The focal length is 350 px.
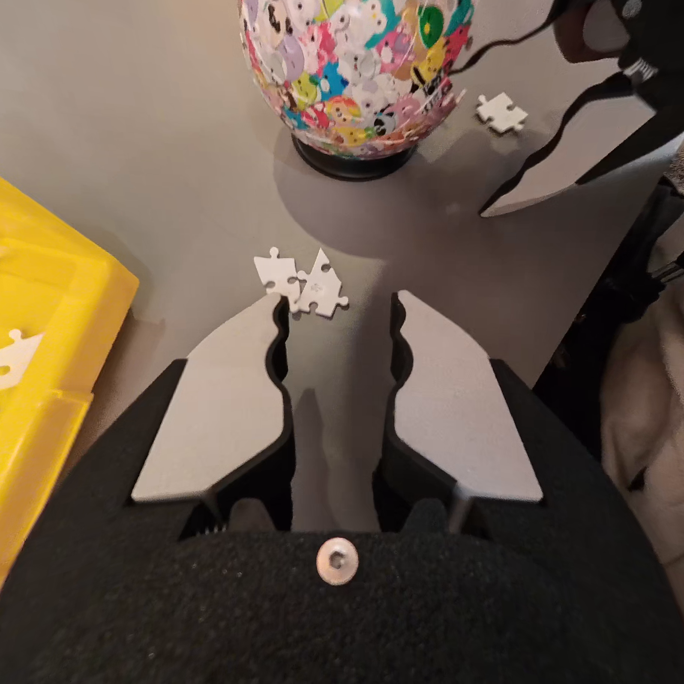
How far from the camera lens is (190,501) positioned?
0.206 ft

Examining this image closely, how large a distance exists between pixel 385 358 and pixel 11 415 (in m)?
0.174

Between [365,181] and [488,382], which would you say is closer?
[488,382]

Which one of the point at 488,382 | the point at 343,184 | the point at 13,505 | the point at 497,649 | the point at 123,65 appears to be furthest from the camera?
the point at 123,65

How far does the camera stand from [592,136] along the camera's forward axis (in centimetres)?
15.8

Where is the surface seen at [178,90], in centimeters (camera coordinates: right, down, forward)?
(-12.1, -18.7, 24.6)

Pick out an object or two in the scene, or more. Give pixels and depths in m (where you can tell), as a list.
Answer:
- colourful puzzle ball [355, 61]: 0.136 m
- yellow bin [21, 355]

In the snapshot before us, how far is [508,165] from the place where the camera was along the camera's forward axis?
0.234 m

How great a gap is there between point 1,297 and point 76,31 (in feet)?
0.731

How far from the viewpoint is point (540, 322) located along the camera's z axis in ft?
0.689

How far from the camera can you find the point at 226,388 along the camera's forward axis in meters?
0.084

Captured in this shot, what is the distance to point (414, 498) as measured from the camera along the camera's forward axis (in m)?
0.074

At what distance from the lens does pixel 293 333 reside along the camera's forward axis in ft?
0.679

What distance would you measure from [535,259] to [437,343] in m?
0.166

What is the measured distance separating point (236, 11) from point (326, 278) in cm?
24.6

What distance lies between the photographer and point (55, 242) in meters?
0.151

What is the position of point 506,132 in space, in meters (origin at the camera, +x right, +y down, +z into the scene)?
(0.121, -0.153, 0.240)

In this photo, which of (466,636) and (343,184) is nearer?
(466,636)
